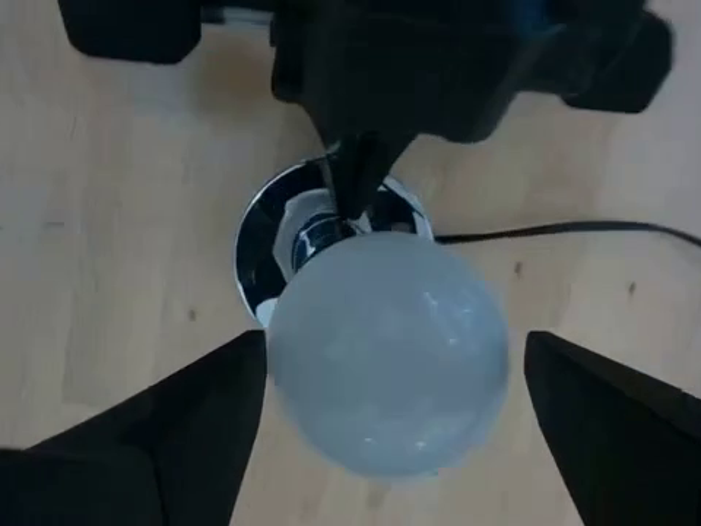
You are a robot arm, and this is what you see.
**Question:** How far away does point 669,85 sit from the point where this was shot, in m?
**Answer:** I'd estimate 0.249 m.

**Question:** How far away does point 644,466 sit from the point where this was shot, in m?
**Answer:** I'd estimate 0.068 m.

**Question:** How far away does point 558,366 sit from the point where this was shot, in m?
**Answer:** I'd estimate 0.091 m.

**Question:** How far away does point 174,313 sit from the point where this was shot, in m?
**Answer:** I'd estimate 0.239 m.

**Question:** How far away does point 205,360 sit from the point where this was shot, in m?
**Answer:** I'd estimate 0.088 m.

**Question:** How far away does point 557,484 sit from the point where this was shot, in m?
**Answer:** I'd estimate 0.287 m.

